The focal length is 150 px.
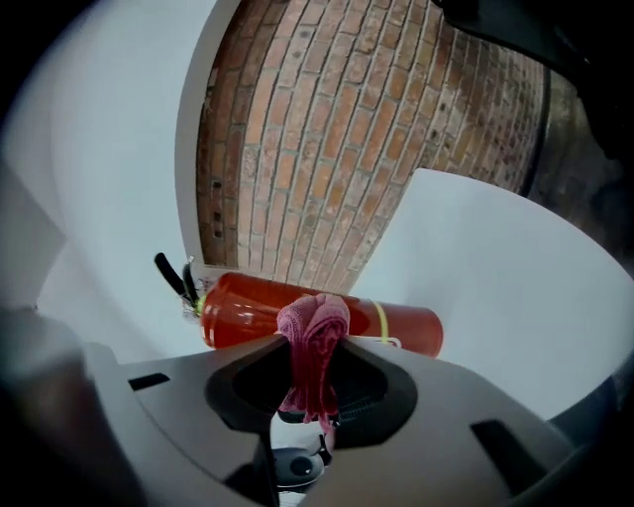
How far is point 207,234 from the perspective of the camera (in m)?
0.549

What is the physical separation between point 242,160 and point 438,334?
2.184 feet

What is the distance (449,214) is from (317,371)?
38.6 centimetres

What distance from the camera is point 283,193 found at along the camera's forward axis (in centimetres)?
46.1

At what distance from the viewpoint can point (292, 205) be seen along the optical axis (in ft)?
1.586

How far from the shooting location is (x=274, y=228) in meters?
0.534

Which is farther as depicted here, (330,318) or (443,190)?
(443,190)

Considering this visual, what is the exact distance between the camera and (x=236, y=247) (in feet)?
1.919

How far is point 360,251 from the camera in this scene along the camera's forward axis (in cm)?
57.1

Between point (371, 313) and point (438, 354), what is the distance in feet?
0.578

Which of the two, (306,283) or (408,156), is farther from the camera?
(306,283)

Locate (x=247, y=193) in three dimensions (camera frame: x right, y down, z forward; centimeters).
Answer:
(-22.1, -22.9, 46.1)

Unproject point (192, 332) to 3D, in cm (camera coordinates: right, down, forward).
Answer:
(-80.8, 48.0, 79.9)

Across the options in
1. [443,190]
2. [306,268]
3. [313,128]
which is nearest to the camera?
[443,190]

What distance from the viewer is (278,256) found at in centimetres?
60.6

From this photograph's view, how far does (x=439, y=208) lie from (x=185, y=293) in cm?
54.4

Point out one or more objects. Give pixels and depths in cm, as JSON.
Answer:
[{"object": "cloth", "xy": [315, 342], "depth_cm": 8.6}, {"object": "extinguisher", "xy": [395, 328], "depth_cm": 20.3}]

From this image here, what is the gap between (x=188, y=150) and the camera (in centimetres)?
29.8
